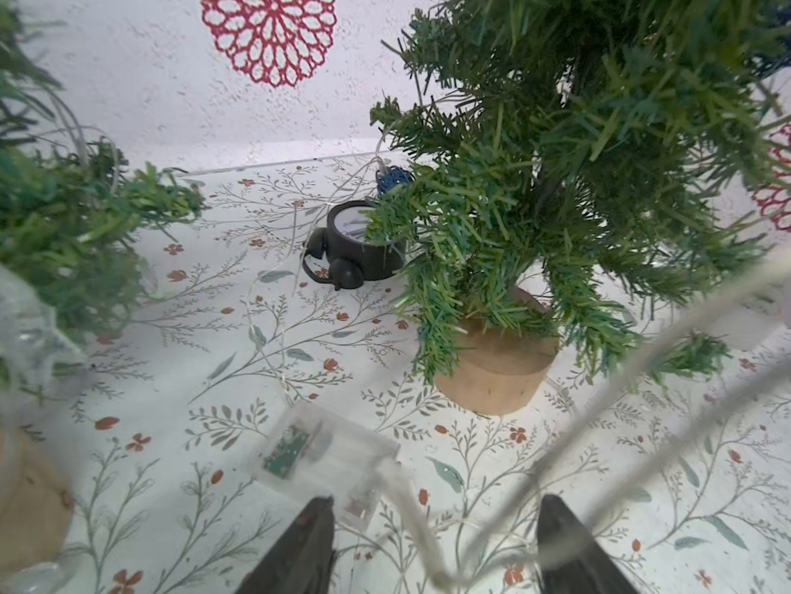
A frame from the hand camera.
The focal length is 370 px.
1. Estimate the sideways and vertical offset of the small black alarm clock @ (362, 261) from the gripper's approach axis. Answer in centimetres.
8.2 centimetres to the left, 3.9 centimetres down
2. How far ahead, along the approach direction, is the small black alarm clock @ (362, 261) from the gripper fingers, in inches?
11.1 inches
